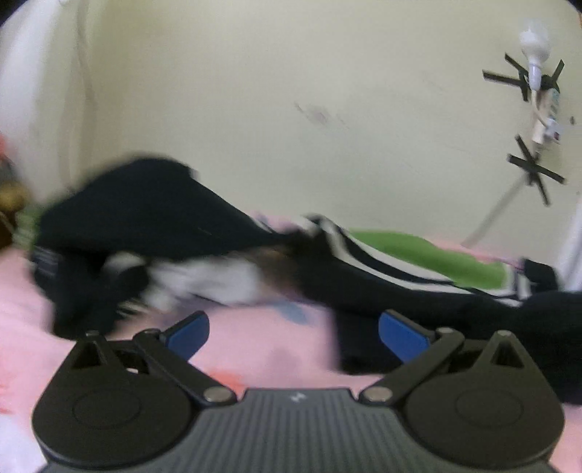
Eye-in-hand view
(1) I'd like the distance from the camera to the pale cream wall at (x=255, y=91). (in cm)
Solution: It's about 45.3 cm away.
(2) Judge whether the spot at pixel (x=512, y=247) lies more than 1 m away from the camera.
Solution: No
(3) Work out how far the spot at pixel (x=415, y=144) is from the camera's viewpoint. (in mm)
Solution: Its depth is about 464 mm.
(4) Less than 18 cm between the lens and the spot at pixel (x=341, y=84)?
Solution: No
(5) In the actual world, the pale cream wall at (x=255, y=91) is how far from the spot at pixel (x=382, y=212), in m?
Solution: I get 0.352 m.
